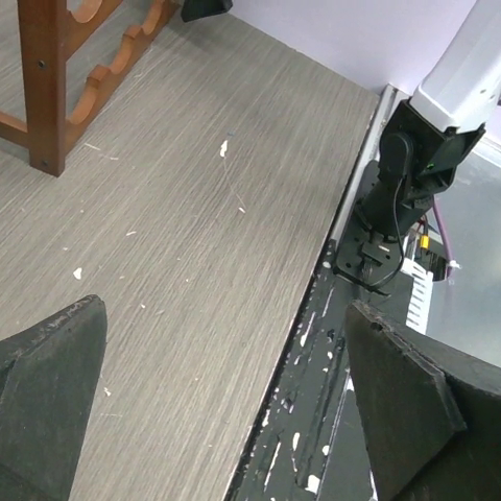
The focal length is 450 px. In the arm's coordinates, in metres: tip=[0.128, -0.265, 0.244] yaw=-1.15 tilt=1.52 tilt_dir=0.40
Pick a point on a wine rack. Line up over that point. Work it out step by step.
Wine rack: at (54, 26)
Going straight down, the gripper lands at: (139, 459)
Gap right in the image ≈ -0.110 m
Gap up in the image ≈ 0.243 m
Image right, in the arm's axes = (cos(yaw), sin(yaw)) = (cos(-1.15), sin(-1.15)) = (0.408, -0.913)
Image up, in the arm's axes = (-sin(yaw), cos(yaw)) = (0.913, 0.408)
Move = gap right × image right + gap up × image up = -0.110 × (0.408, -0.913) + 0.243 × (0.913, 0.408) = (0.177, 0.200) m
Goal = tip + move = (0.128, -0.265) + (0.177, 0.200) = (0.305, -0.065) m
Distance to move = √(0.177² + 0.200²) = 0.267 m
Lined up to begin with (within 0.02 m)? 0.267 ≥ 0.02, so no
